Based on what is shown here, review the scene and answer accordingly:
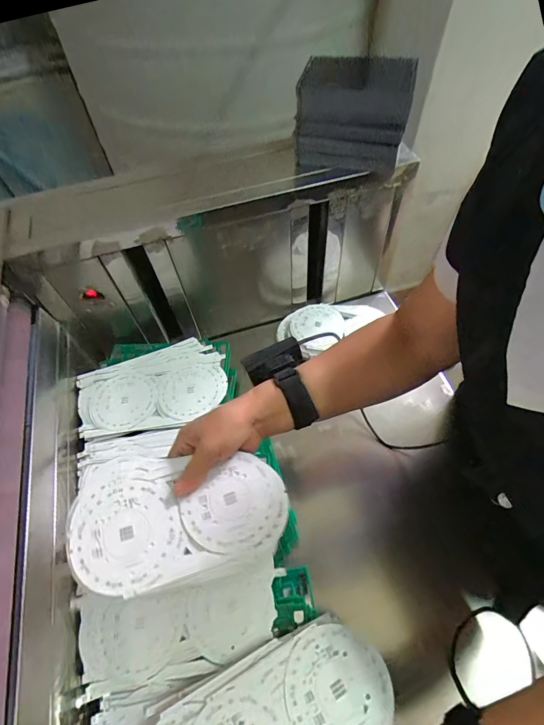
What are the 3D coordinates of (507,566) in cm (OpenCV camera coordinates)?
(30.4, 26.4, 47.1)

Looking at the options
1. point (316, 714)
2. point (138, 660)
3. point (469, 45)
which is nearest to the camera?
point (316, 714)

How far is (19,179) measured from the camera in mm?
1557

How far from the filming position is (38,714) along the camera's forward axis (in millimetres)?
392

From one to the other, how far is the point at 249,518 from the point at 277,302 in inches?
18.05

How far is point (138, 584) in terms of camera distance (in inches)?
12.68

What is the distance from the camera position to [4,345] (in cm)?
46.3

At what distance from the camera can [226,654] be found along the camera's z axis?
38.2cm

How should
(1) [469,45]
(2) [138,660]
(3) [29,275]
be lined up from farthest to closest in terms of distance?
(1) [469,45] > (3) [29,275] > (2) [138,660]

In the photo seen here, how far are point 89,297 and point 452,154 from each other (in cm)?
108.6

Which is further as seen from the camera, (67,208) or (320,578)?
(320,578)

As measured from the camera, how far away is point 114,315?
624 millimetres

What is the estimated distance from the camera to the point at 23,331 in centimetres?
49.0

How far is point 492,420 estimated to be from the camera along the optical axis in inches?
19.81

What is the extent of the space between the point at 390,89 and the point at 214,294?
0.393 metres

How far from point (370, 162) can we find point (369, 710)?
63.1cm

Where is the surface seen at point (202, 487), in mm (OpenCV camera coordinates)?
(-71, 127, 371)

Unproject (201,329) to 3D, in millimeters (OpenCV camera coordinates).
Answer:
(-137, -65, 707)

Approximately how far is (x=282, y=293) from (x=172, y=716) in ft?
1.982

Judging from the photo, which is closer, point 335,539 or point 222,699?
point 222,699

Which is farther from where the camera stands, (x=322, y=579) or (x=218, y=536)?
(x=322, y=579)

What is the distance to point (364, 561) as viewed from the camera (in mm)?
975

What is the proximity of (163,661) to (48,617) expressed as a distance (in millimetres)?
155
